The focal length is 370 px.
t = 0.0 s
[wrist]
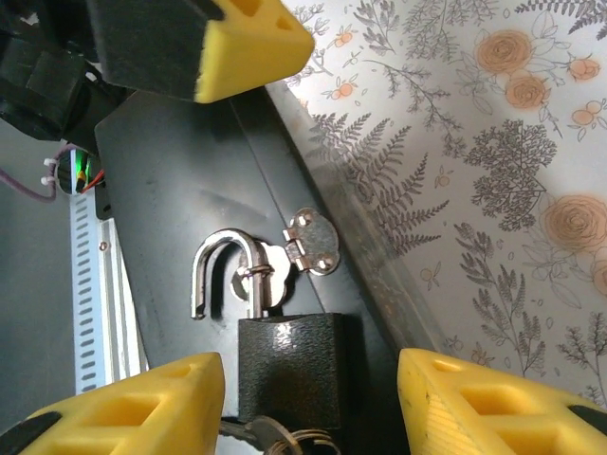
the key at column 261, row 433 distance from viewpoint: 97 mm
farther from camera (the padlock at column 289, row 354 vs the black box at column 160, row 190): The black box
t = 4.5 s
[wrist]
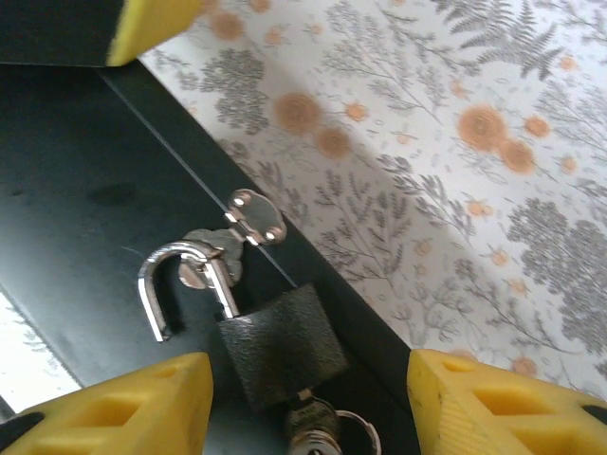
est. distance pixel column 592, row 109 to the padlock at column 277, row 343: 412 mm
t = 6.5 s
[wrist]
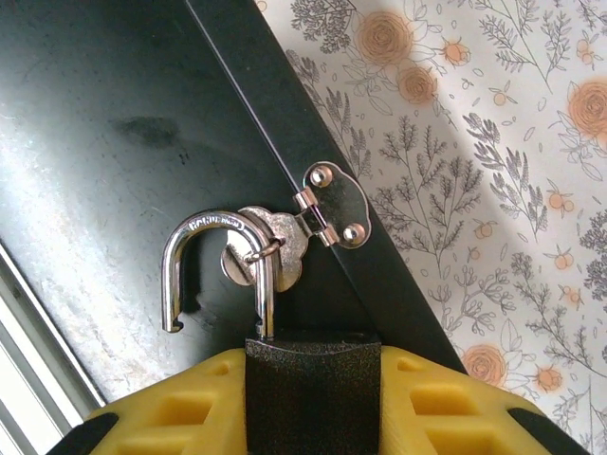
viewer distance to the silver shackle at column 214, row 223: 88 mm
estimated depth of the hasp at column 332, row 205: 91 mm
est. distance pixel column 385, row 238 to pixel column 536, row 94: 261 mm
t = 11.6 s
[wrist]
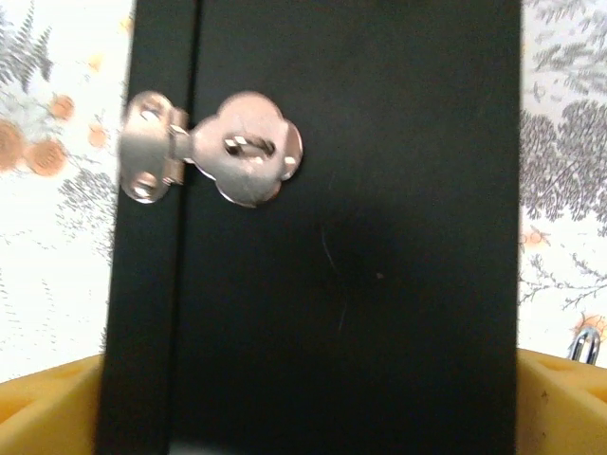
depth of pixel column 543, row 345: 235 mm
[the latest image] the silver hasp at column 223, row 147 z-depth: 76 mm
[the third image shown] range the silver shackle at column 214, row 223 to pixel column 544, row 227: 284 mm
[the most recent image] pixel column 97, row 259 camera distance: 266 mm
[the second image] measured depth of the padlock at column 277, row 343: 105 mm
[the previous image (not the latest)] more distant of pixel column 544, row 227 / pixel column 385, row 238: Pixel column 544, row 227
